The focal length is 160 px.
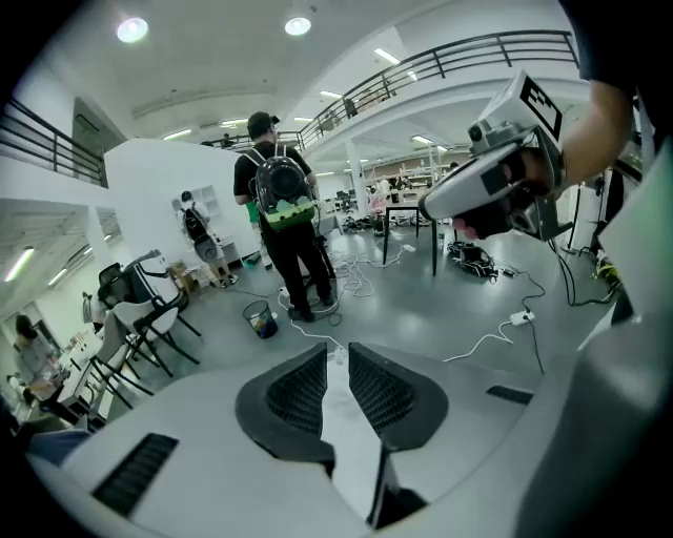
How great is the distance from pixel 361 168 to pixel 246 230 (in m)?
3.78

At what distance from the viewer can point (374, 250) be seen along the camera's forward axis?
2.83 meters

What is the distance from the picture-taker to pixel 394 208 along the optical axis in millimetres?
1753

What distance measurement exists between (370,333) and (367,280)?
0.86m

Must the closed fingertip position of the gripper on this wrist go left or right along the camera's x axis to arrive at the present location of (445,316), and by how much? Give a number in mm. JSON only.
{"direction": "right", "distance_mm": 925}

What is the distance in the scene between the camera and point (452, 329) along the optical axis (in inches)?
41.94

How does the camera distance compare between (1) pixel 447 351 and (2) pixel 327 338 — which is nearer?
(1) pixel 447 351

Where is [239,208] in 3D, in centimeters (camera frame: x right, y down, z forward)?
(-246.1, -145.5, 352.6)

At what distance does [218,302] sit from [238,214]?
7.605ft

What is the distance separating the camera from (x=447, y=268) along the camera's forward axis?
5.958ft

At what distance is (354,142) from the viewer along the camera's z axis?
4.50 metres

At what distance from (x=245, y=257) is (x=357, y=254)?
2.94 m

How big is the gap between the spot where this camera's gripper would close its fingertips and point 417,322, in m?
1.39

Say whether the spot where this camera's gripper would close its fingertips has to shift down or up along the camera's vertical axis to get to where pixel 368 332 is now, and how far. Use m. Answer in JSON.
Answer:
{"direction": "down", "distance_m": 0.505}

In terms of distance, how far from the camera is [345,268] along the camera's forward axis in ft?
7.99

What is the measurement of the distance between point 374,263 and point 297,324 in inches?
56.68

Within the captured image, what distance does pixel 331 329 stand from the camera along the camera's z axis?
4.575 feet

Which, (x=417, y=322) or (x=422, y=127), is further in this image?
(x=422, y=127)

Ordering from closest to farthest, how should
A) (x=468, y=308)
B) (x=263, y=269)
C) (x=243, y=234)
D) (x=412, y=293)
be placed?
(x=468, y=308)
(x=412, y=293)
(x=263, y=269)
(x=243, y=234)

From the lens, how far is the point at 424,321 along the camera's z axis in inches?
48.42

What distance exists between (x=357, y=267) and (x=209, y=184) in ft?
12.79

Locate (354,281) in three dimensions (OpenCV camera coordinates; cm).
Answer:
(23.0, 19.3, 206.5)

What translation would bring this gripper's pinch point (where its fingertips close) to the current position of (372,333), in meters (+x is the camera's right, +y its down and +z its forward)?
(0.287, 0.507, 1.143)

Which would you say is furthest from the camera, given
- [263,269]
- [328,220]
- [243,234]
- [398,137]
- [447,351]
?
[398,137]

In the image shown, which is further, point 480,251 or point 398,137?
point 398,137

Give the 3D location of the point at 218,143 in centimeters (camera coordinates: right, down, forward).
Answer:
(-430.7, -446.4, 411.3)

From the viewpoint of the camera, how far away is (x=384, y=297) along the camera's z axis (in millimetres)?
1626
